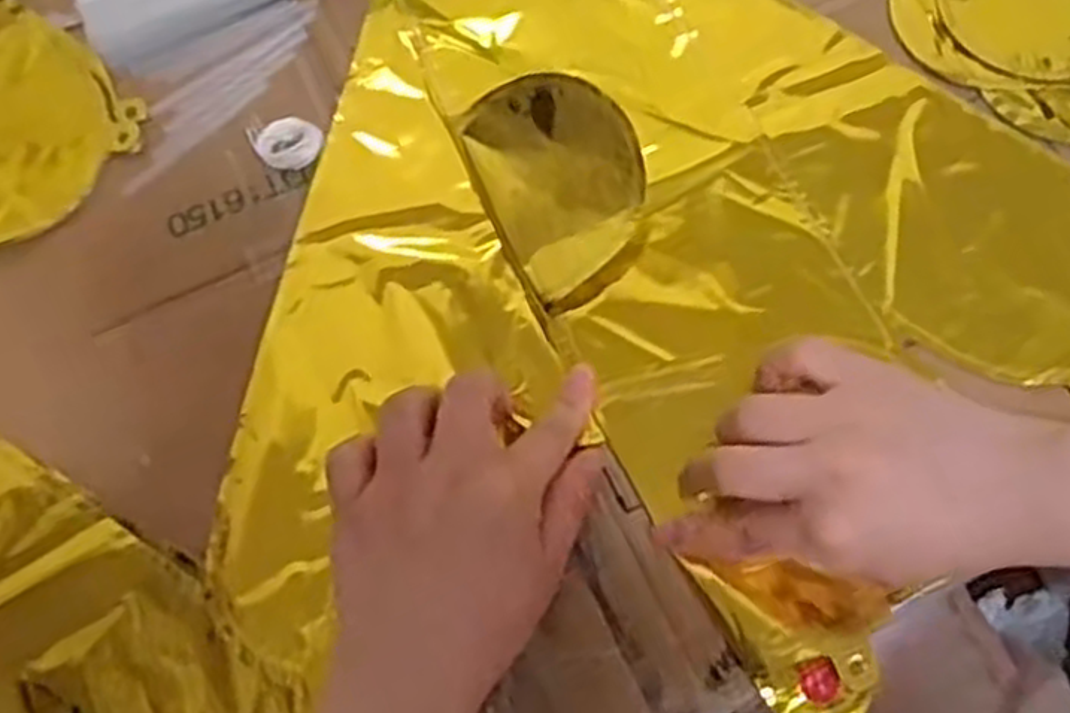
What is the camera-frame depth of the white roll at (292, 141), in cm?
45.1
